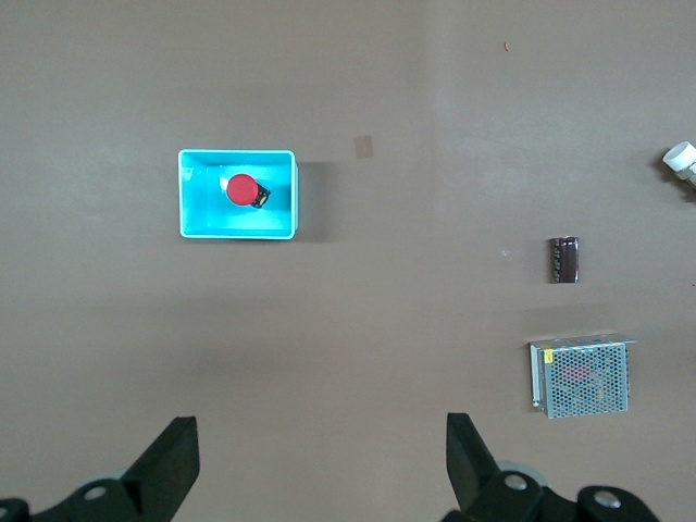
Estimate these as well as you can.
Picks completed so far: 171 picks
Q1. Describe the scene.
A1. A plain greyish-beige surface holds a cyan bin with a red-topped item inside, a small dark cylinder, and a perforated metal box. A white-capped item is partly visible at the right edge, and two black gripper fingers reach in from the bottom.

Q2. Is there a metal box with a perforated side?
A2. Yes, on the right.

Q3. What is the depth value of the cyan bin @ [197, 223]? Answer in a sentence.
A3. The z-distance from the camera to the cyan bin @ [197, 223] is 559 mm.

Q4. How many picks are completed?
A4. 171 picks have been completed so far.

Q5. Find the depth of the surface at [659, 358]. Answer in a sentence.
A5. The surface at [659, 358] lies at roughly 599 mm from the camera.

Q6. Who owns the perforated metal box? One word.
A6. Unknown

